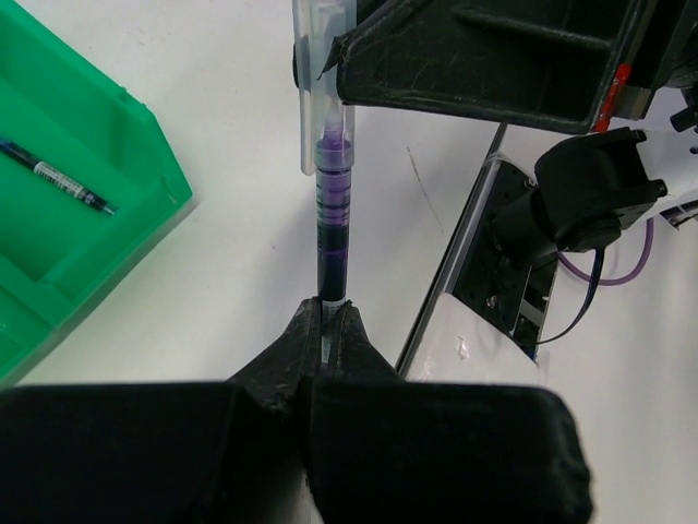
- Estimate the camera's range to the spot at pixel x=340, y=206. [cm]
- 12.2 centimeters.
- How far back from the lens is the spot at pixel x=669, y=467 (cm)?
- 45.9 centimeters.
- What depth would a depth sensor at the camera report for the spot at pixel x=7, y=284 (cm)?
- 20.7 centimeters.
